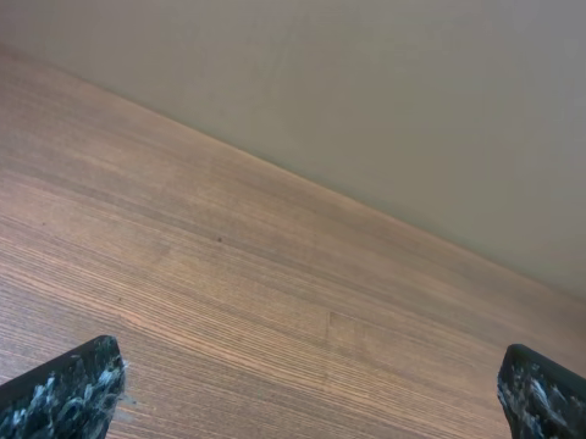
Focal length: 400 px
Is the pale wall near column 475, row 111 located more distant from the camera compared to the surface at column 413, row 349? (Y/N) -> Y
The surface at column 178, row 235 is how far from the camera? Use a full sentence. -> Measured from the camera, the surface at column 178, row 235 is 39.1 cm away.
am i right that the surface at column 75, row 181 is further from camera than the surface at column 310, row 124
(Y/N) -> N
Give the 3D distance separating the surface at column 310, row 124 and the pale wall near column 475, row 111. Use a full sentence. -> A straight line from the surface at column 310, row 124 to the pale wall near column 475, row 111 would be 24.1 cm long.
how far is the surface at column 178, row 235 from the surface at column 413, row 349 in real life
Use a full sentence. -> distance from the surface at column 413, row 349 to the surface at column 178, row 235 is roughly 25.7 cm
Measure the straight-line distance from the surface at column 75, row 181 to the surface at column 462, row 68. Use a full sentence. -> The estimated distance from the surface at column 462, row 68 to the surface at column 75, row 181 is 49.5 cm.
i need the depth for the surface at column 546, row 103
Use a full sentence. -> The estimated depth of the surface at column 546, row 103 from the camera is 53.8 cm.
